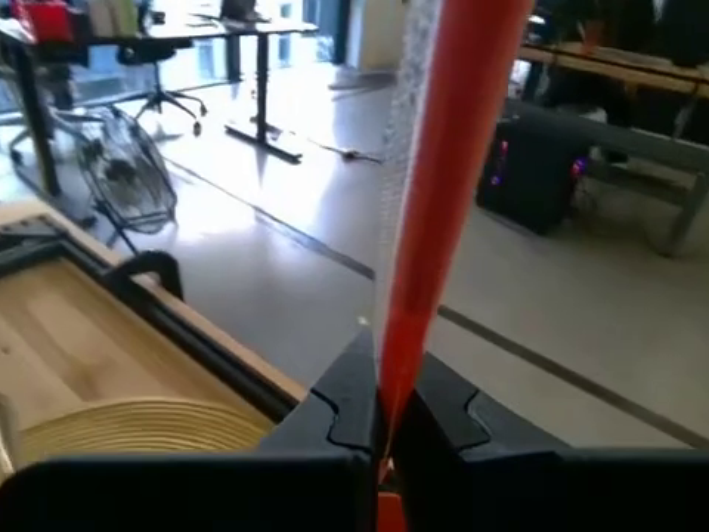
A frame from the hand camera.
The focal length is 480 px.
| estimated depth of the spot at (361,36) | 4.8 m |
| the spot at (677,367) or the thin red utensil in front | the thin red utensil |
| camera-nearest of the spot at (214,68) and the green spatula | not found |
